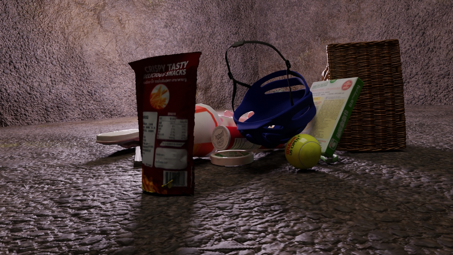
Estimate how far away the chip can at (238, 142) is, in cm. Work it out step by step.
Opposite edges: (214, 148), (265, 147)
True size parallel to the image plane: about 11.7 cm
Size in the image = sqrt((265 - 214)^2 + (148 - 147)^2) = 51 px
Focal length: about 320 px
Depth = focal length * true size / size in the image = 320 * 11.7 / 51 = 73.4 cm
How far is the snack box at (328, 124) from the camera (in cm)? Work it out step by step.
Opposite edges: (356, 77), (326, 162)
True size parallel to the image plane: about 19.0 cm
Size in the image = sqrt((356 - 326)^2 + (162 - 77)^2) = 90 px
Depth = focal length * true size / size in the image = 320 * 19.0 / 90 = 67.6 cm
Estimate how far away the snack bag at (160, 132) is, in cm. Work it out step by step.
Opposite edges: (164, 55), (179, 195)
True size parallel to the image plane: about 21.5 cm
Size in the image = sqrt((179 - 164)^2 + (195 - 55)^2) = 141 px
Depth = focal length * true size / size in the image = 320 * 21.5 / 141 = 48.8 cm
